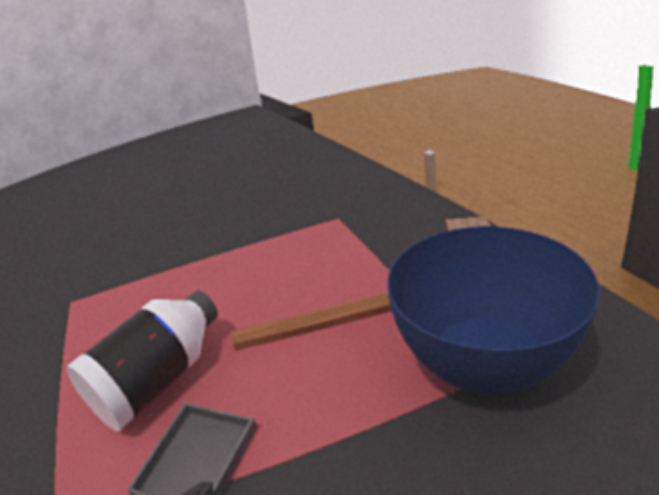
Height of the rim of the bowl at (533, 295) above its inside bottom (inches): 2.7
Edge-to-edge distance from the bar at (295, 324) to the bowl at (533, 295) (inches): 1.3
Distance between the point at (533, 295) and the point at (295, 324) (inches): 7.8
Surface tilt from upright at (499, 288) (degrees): 32
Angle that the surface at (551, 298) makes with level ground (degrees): 62
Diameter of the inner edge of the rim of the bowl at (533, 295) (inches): 5.7
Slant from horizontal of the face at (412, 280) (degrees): 74
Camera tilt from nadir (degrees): 60
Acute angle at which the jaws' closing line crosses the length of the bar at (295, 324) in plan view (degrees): 17
